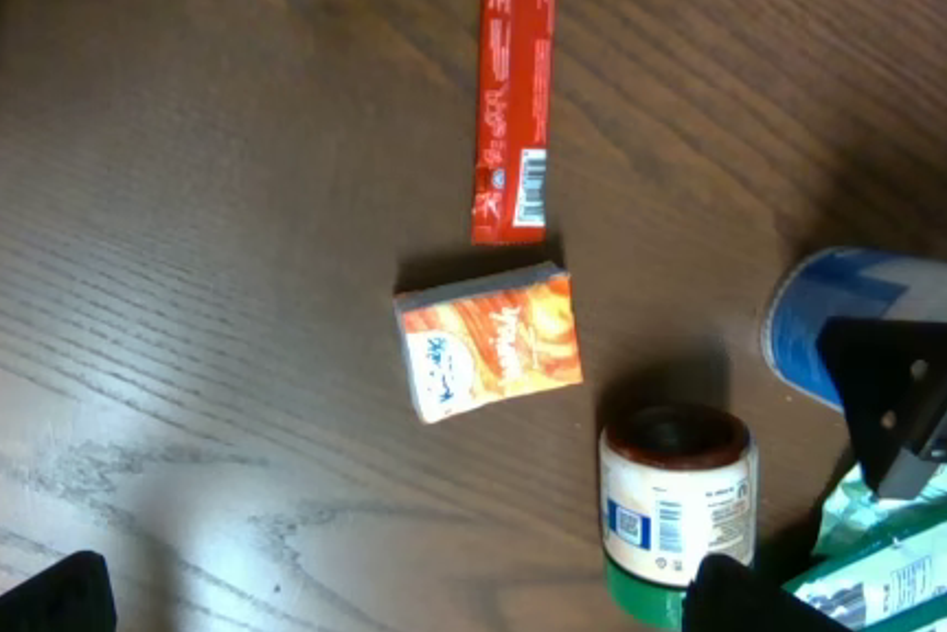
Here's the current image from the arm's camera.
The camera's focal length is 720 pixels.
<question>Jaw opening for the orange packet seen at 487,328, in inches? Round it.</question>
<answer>I'd estimate 3 in.</answer>
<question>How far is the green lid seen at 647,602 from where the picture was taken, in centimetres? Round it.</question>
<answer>About 32 cm.</answer>
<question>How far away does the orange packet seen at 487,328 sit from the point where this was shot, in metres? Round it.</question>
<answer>The depth is 0.29 m.</answer>
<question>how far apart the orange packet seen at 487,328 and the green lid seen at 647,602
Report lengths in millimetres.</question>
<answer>Just about 148 mm.</answer>
